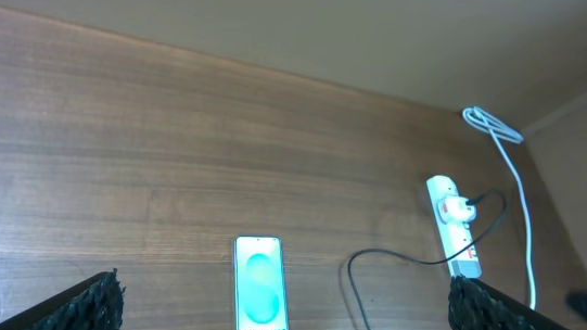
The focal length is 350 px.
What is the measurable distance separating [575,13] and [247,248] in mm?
722

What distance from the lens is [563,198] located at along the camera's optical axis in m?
0.867

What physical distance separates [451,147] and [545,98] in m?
0.291

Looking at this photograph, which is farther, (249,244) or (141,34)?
(141,34)

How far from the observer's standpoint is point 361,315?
21.13 inches

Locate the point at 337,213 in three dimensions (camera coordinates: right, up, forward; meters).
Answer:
(0.077, -0.084, 0.609)

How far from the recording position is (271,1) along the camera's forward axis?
57.5 cm

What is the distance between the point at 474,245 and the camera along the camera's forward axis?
2.309ft

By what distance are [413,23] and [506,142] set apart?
49.7 cm

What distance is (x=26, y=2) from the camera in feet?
1.774

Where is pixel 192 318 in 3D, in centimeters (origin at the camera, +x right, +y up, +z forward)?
(-12.8, -19.5, 44.2)

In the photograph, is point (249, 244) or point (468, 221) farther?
point (468, 221)

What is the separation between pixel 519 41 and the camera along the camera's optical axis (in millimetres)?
700

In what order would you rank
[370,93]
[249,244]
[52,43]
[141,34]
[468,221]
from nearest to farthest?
[249,244]
[52,43]
[141,34]
[468,221]
[370,93]

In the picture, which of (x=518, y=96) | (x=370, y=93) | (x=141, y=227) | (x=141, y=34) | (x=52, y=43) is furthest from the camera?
(x=518, y=96)

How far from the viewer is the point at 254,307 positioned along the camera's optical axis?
472 millimetres

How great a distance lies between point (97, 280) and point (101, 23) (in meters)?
0.628

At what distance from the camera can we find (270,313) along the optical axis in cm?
47.7

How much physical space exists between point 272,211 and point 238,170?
86 millimetres

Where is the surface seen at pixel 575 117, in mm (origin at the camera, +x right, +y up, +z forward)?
(697, 116, 862)

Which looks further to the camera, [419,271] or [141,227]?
[419,271]

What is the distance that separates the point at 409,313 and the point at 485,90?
56.2 centimetres

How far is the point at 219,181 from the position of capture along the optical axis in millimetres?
549
